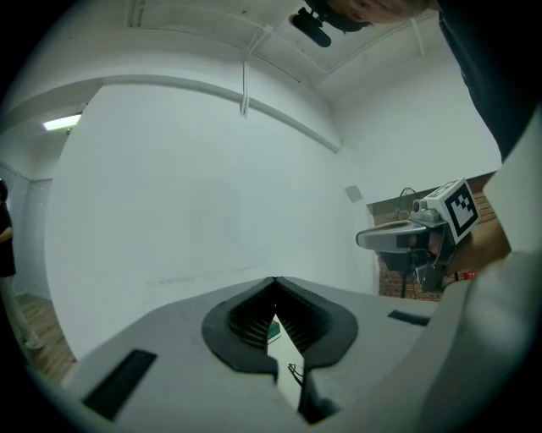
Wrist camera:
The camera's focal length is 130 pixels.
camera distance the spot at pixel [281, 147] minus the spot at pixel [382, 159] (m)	-0.230
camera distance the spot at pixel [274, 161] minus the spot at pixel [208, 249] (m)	0.303
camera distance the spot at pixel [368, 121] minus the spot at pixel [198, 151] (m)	0.622
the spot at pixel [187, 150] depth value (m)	0.502
